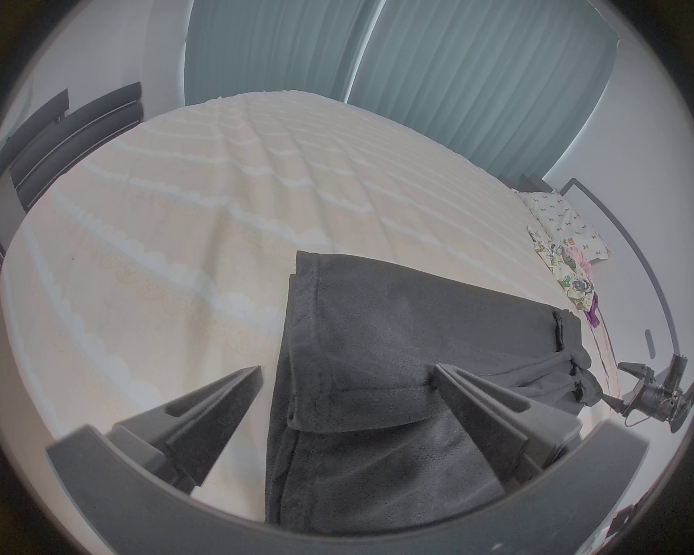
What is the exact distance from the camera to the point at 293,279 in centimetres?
12.6

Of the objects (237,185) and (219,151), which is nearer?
(237,185)

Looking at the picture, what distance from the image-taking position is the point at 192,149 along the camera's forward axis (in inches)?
7.45

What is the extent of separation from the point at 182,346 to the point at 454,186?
559 millimetres

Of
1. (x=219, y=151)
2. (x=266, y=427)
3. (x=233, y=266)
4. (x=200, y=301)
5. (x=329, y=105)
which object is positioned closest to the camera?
(x=266, y=427)

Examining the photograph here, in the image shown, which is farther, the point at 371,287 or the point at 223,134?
the point at 223,134

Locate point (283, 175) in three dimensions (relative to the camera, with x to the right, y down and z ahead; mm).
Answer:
(-73, -120, 198)

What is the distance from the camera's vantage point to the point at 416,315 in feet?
0.426

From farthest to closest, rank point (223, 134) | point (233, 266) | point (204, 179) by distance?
point (223, 134), point (204, 179), point (233, 266)

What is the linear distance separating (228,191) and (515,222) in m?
0.764

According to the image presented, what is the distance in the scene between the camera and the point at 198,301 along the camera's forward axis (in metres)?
0.099

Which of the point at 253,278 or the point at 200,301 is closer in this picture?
the point at 200,301

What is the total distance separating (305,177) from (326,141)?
0.573 ft

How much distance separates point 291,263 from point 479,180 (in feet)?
2.980

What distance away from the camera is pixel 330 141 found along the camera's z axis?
31.8 cm

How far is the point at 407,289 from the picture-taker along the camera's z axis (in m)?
0.138

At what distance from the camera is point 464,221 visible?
293 millimetres

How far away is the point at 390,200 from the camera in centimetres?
24.2

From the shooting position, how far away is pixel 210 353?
0.285ft

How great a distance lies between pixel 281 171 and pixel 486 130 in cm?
168.9

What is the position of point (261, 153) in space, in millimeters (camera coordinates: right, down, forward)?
(-115, -168, 213)

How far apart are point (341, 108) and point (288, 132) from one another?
60.6cm

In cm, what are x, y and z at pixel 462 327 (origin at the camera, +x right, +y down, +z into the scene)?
(9.8, 4.2, 14.1)
